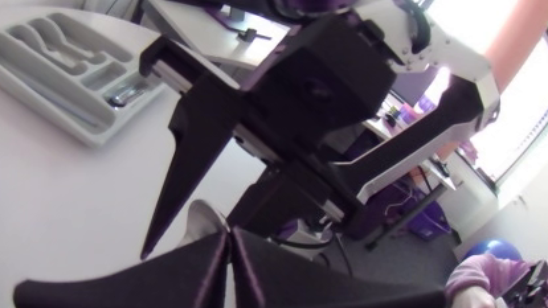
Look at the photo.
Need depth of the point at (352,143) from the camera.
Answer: Around 230.4 centimetres
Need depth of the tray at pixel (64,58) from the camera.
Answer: Around 49.7 centimetres
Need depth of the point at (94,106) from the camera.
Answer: Around 43.2 centimetres
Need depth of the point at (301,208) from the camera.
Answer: Around 16.6 centimetres
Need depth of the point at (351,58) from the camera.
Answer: Around 11.7 centimetres
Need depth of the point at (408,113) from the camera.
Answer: Around 194.1 centimetres
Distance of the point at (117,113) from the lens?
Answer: Around 44.2 centimetres
